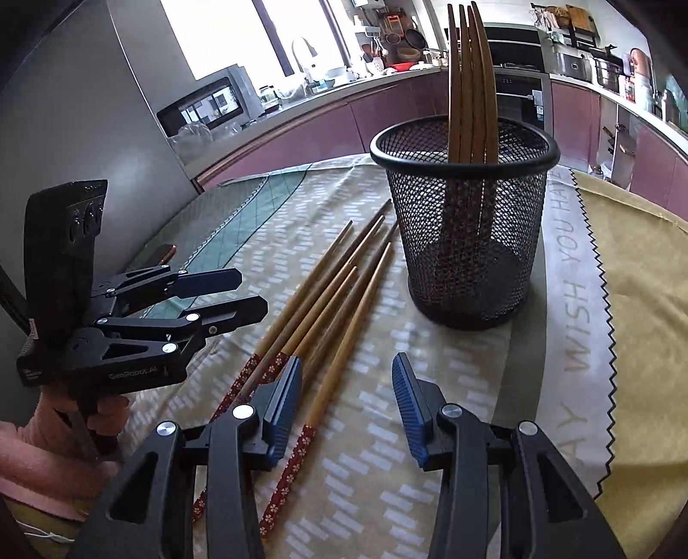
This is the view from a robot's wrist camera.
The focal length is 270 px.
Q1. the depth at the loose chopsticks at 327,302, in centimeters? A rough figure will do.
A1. ~18 cm.

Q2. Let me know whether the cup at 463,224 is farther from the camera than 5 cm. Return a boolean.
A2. True

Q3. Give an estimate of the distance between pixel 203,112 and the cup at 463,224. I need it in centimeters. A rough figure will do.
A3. ~93 cm.

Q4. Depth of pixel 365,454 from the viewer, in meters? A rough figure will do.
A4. ~0.11 m.

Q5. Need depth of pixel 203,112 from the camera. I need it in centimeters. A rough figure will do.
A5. ~61 cm.

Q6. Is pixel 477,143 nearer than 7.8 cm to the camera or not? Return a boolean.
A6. False

